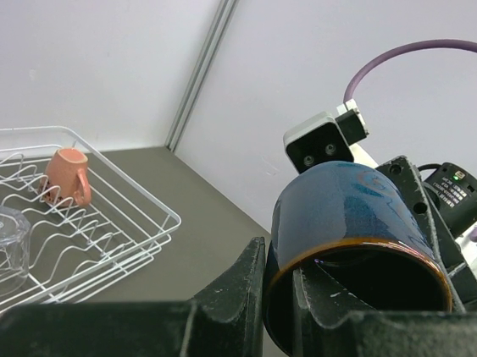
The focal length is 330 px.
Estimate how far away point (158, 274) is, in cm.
58.4
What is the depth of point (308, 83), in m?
0.81
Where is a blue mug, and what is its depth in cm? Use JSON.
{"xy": [343, 220], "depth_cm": 11.3}
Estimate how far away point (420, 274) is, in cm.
12.7
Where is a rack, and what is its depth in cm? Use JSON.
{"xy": [85, 249], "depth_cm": 54.2}
